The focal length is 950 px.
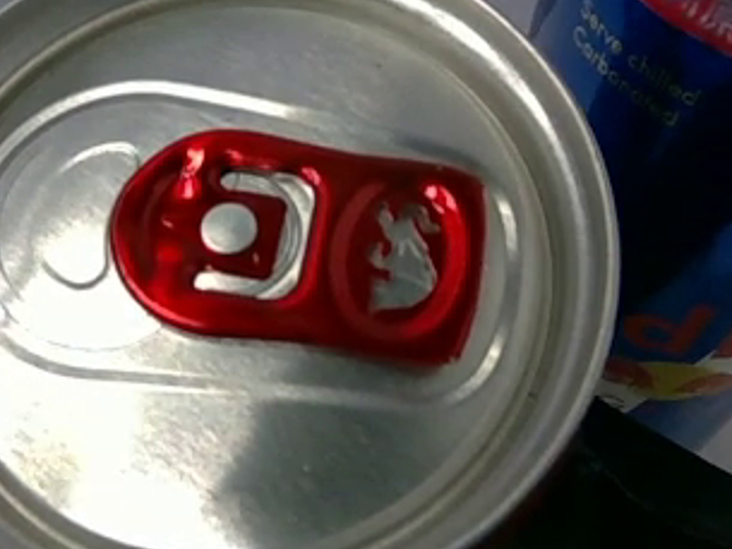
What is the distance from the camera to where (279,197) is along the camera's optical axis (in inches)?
3.17

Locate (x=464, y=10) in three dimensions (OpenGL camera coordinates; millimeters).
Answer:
(9, 25, -89)

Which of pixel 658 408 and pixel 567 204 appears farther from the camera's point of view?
pixel 658 408

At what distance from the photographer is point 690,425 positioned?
0.522ft

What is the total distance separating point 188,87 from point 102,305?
0.075 ft

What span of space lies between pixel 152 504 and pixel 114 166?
1.17 inches

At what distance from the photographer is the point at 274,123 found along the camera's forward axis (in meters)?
0.09

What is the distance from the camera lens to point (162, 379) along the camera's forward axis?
74 millimetres

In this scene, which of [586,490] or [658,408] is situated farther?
[658,408]

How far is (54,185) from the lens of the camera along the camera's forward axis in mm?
82

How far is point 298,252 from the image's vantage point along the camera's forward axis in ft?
0.26

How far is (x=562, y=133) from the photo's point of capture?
0.279ft

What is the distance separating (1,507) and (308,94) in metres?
0.04

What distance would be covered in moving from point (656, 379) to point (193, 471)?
0.306ft

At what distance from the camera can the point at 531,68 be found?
3.44 inches

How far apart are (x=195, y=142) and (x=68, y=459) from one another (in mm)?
28

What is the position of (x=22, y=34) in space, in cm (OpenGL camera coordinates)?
(-3.3, 2.3, -8.8)

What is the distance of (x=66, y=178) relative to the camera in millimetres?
82

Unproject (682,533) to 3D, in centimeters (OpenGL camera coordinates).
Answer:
(2.1, -1.7, -6.4)

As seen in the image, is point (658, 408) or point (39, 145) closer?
point (39, 145)

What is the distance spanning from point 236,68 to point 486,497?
4.5cm
